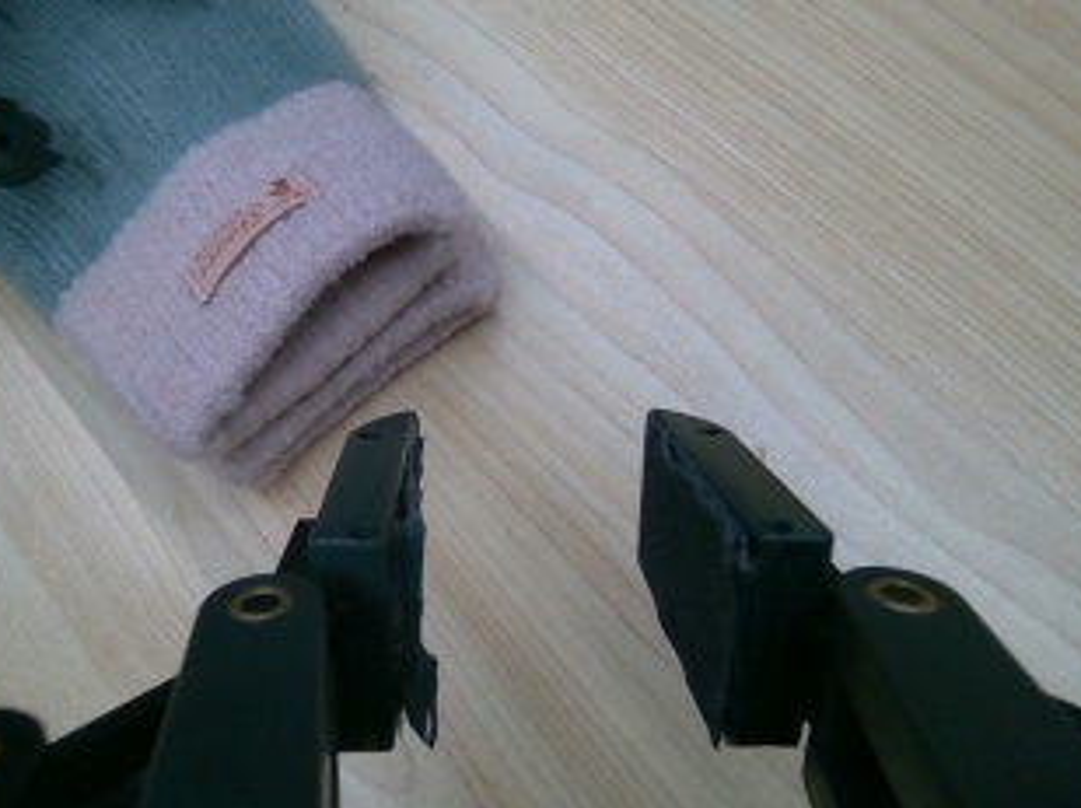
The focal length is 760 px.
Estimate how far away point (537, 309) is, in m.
0.183
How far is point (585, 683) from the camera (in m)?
0.157
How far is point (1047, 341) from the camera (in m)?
0.173
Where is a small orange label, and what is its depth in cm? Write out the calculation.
Pixel: (292, 190)
Opposite edges: (190, 286), (303, 176)
Span in pixels = √((303 - 190)² + (286 - 176)²) = 158 px
Actual span ≈ 3.1 cm
Distance = focal length · actual span / span in pixels = 760 · 3.1 / 158 = 14.9 cm
